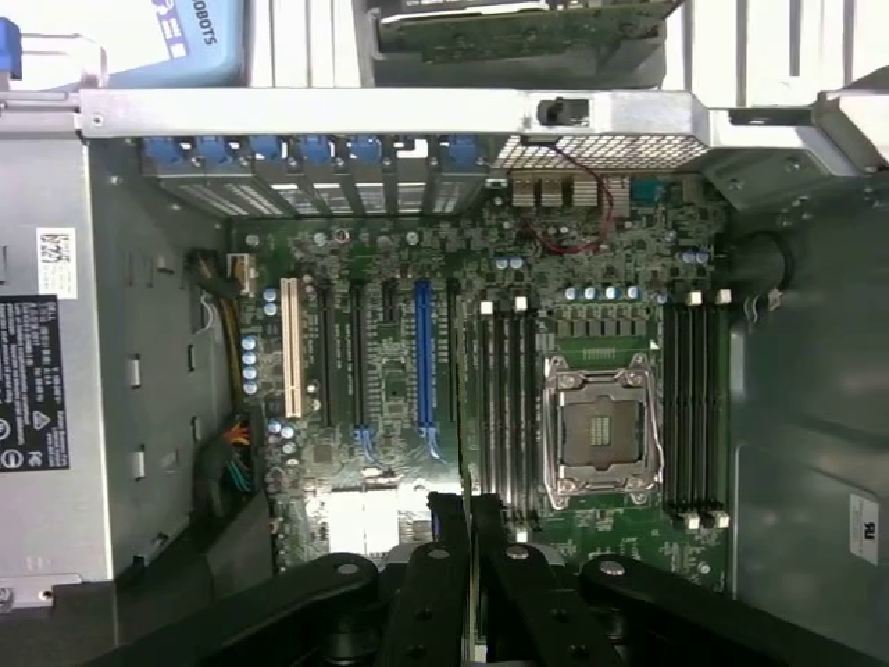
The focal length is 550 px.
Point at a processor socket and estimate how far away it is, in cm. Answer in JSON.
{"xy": [600, 413], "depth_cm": 36.3}
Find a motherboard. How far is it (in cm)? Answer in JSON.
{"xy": [486, 350], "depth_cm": 35.7}
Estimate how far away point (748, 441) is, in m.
0.358
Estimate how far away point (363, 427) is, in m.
0.343
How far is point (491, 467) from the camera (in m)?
0.361
